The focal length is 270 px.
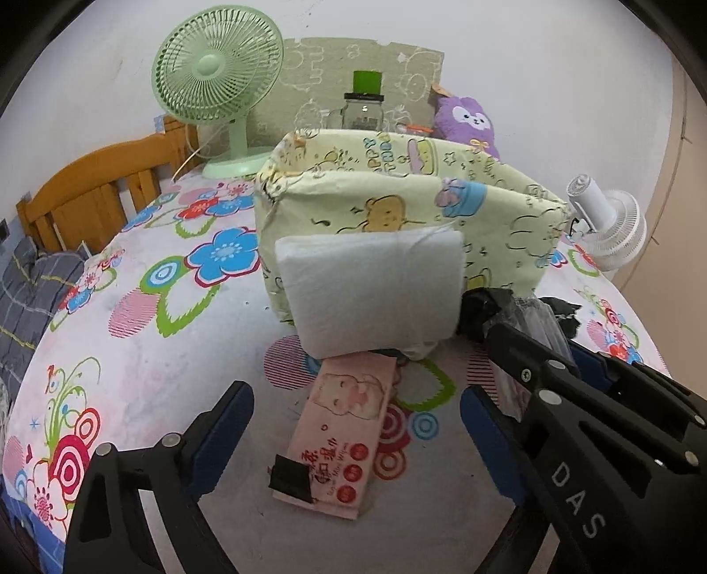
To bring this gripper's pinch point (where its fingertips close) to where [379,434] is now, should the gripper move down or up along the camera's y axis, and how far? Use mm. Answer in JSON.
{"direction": "down", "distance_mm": 25}

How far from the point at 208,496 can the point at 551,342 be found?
0.179 m

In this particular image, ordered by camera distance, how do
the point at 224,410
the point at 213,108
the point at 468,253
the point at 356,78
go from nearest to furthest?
the point at 224,410 < the point at 468,253 < the point at 213,108 < the point at 356,78

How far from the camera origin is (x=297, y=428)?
0.391 ft

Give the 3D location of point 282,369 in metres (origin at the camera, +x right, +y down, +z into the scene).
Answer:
(-0.043, 0.036, 0.153)

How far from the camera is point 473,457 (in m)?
0.118

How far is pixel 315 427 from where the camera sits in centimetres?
12.0

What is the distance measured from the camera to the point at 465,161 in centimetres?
24.0

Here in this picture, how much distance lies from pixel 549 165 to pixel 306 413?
87.4 cm

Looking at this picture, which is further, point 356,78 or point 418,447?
point 356,78

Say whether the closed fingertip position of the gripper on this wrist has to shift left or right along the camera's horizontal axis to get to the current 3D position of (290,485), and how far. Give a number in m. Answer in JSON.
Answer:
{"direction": "left", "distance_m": 0.029}

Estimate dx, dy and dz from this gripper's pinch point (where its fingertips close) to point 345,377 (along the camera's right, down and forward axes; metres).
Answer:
(-0.005, 0.002, 0.010)

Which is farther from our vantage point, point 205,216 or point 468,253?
point 205,216

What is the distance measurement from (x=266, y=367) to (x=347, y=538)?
0.106 meters

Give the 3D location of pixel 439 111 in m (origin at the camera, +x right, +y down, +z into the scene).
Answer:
(0.176, -0.418, 0.447)

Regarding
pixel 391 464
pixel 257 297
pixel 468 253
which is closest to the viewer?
pixel 391 464

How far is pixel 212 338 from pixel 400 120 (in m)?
0.597

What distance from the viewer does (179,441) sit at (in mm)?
63

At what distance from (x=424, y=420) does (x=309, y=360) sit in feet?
0.244

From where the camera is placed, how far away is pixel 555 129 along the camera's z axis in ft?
1.576

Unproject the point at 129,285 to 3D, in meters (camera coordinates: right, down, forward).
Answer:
(-0.220, -0.023, 0.195)

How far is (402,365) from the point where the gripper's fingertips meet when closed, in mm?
39

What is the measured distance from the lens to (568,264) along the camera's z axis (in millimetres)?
267

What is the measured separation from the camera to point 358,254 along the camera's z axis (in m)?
0.117

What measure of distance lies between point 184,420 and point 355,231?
0.140 meters

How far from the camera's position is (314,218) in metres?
0.120

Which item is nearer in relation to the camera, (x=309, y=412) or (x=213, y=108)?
(x=309, y=412)
